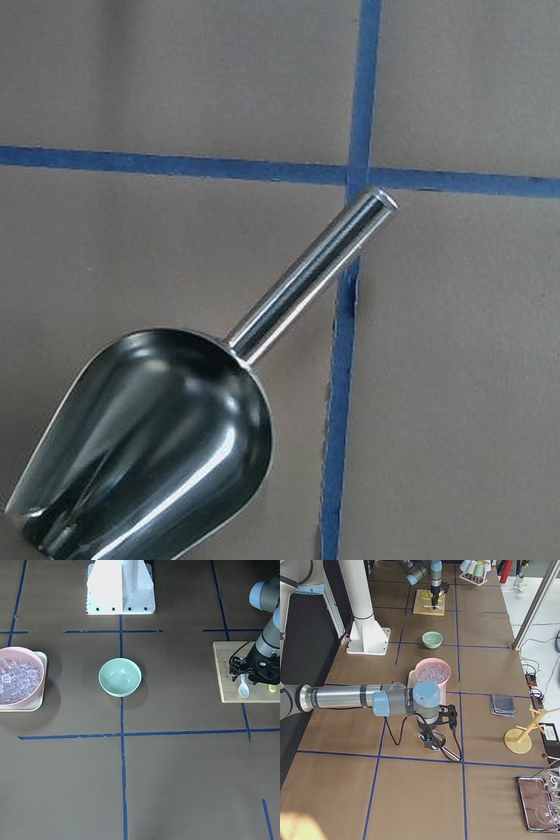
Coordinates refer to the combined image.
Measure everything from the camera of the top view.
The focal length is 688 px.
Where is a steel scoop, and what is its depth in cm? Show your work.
Location: (154, 457)
Edge pixels: (44, 556), (395, 206)
Size in pixels = √((395 − 44)² + (556 − 206)²) = 496 px
Real size ≈ 23.7 cm
Depth = focal length × real size ÷ size in pixels = 688 × 23.7 ÷ 496 = 32.9 cm
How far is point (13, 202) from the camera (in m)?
0.365
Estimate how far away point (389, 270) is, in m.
0.351
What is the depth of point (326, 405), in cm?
35.2
